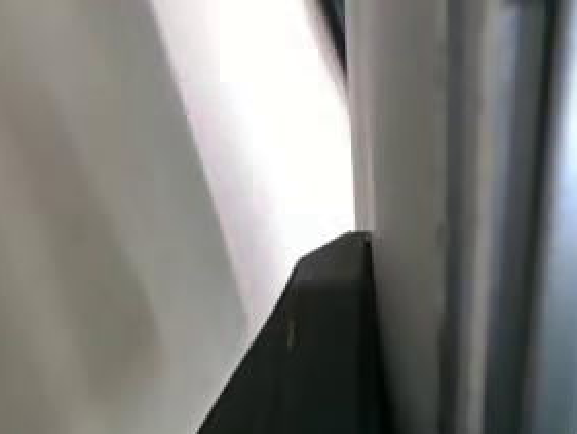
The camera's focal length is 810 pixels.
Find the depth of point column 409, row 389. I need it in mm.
About 63 mm.
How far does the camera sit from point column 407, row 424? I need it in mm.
About 64 mm.
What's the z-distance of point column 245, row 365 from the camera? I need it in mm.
About 71 mm.
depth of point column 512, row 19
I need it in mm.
About 50 mm.
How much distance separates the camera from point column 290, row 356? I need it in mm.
About 69 mm.
